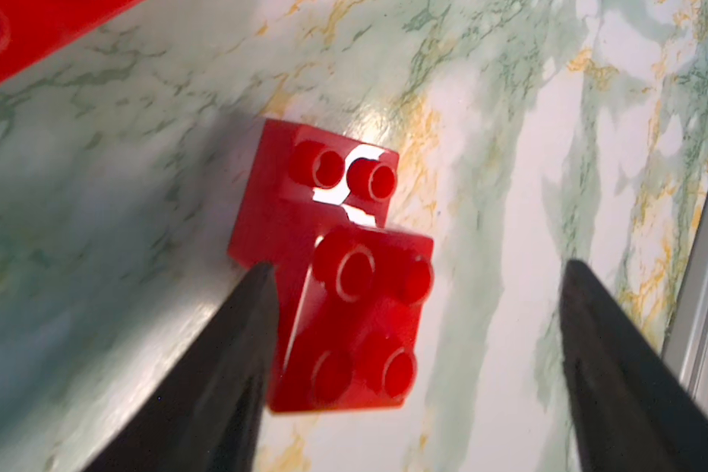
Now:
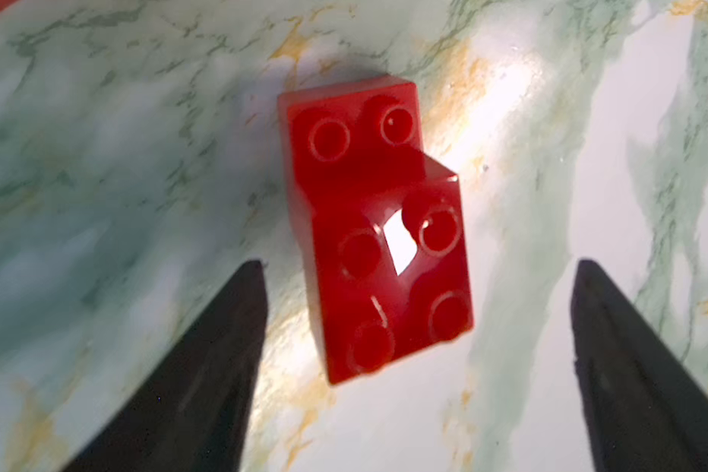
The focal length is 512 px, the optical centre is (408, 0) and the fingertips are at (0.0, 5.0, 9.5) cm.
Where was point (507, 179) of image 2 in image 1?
[455, 221]
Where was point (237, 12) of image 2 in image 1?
[227, 69]
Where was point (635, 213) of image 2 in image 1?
[549, 244]
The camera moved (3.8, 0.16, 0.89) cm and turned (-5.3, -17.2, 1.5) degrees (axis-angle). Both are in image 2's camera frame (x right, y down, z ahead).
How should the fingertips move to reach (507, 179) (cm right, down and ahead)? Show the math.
Match in image 1: (455, 221)
Lens distortion: small
With the camera's turn undone = (455, 221) rotated by (5.3, 17.2, -1.5) degrees = (620, 178)
Parallax in x = 620 - 507 = 113 px
Pixels from centre = 620 - 408 = 212 px
Depth = (focal length * move right - pixels from centre * move ahead) / parallax = (512 * 3.8 - 212 * 0.89) / 113 = (1945.6 - 188.68) / 113 = 1756.92 / 113 = 15.5 cm
Right of the camera: about 3.0 cm
Down from the camera: about 5.1 cm
From the fingertips = (right, down, depth) - fingertips = (3.0, 5.1, 15.5) - (0.0, 5.0, 9.5) = (3.0, 0.1, 6.0) cm
Between the fingers? no
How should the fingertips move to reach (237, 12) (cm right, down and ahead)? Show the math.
Match in image 1: (227, 69)
Lens distortion: small
With the camera's turn undone = (227, 69) rotated by (5.3, 17.2, -1.5) degrees = (390, 21)
Parallax in x = 390 - 237 = 153 px
Pixels from centre = 390 - 408 = -18 px
Depth = (focal length * move right - pixels from centre * move ahead) / parallax = (512 * 3.8 - (-18) * 0.89) / 153 = (1945.6 - (-16.02)) / 153 = 1961.62 / 153 = 12.8 cm
Right of the camera = (x - centre x) * depth / focal length = (237 - 408) * 12.8 / 512 = -4.3 cm
Down from the camera = (y - centre y) * depth / focal length = (12 - 0) * 12.8 / 512 = 0.3 cm
From the fingertips = (right, down, depth) - fingertips = (-4.3, 0.3, 12.8) - (0.0, 5.0, 9.5) = (-4.3, -4.7, 3.3) cm
Between the fingers? no
